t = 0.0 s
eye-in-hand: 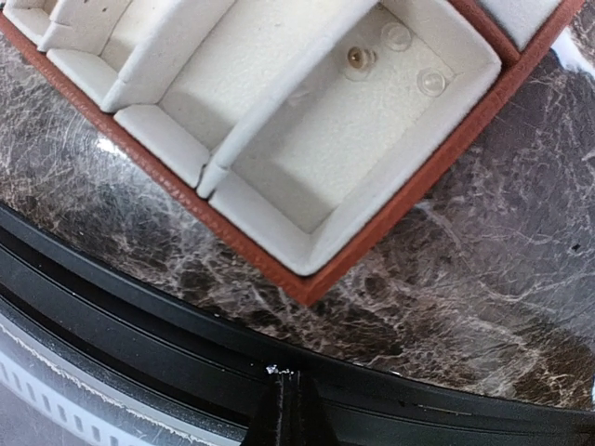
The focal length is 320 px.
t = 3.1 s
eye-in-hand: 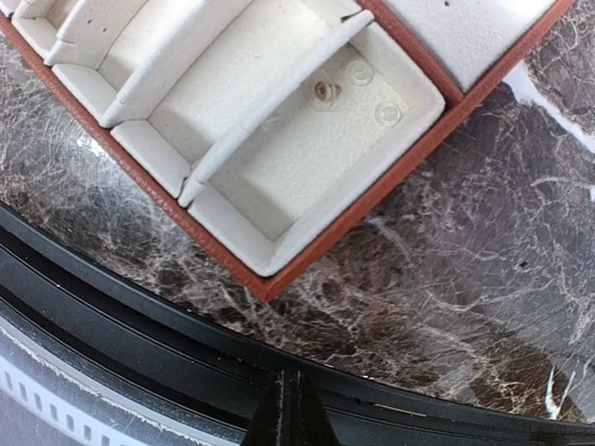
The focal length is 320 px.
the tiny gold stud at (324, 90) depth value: 0.071 m
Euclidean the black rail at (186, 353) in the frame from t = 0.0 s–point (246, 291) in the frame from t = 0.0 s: 0.035 m
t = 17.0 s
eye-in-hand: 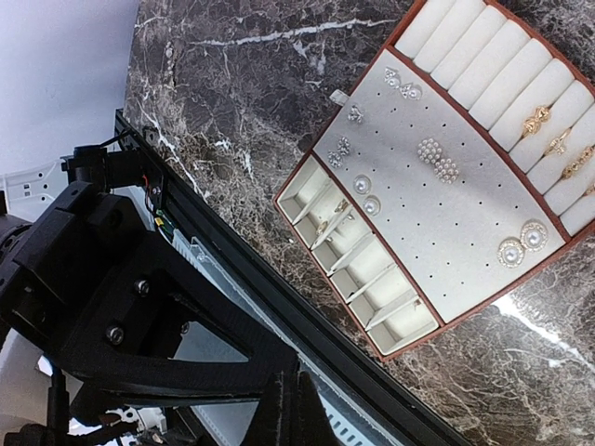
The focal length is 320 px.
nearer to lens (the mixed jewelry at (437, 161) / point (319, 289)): the mixed jewelry at (437, 161)
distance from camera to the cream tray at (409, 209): 0.178 m
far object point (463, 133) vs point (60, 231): point (463, 133)
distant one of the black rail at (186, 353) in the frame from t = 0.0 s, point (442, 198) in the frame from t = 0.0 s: the black rail at (186, 353) in the frame from t = 0.0 s
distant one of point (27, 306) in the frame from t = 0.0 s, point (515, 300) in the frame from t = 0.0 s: point (27, 306) in the frame from t = 0.0 s
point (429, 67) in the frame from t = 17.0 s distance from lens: 0.152 m
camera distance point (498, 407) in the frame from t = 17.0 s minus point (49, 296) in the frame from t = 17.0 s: 0.080 m
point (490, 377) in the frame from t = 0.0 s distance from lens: 0.088 m
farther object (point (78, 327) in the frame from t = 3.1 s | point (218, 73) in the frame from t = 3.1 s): point (78, 327) in the frame from t = 3.1 s
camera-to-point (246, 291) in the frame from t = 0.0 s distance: 0.085 m
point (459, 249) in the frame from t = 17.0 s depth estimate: 0.160 m
